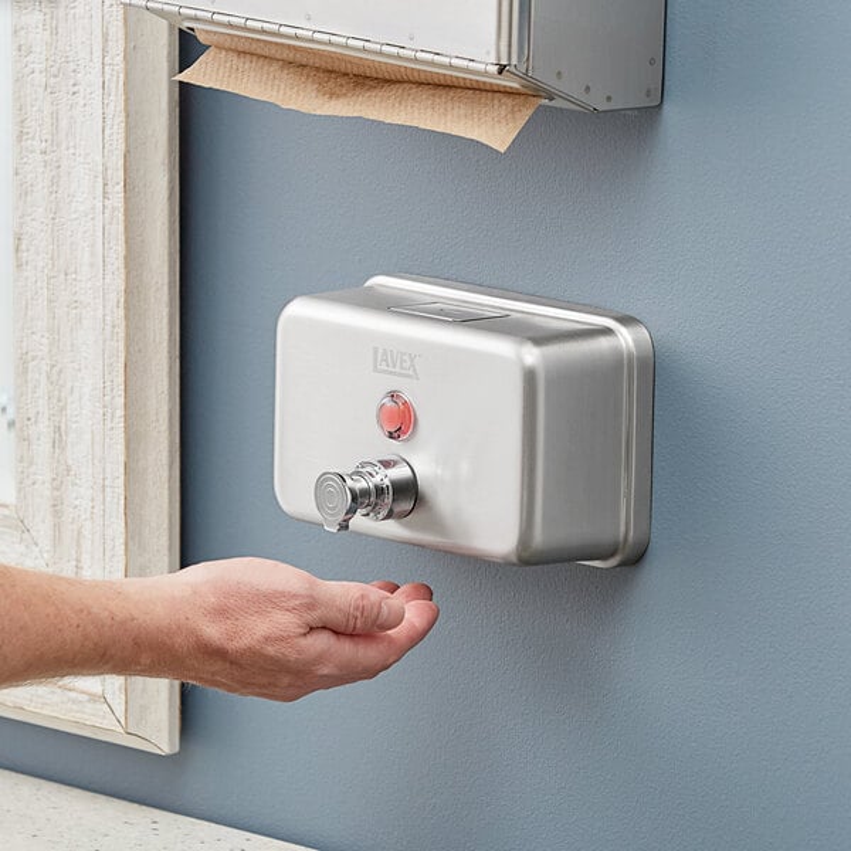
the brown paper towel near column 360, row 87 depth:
167 cm
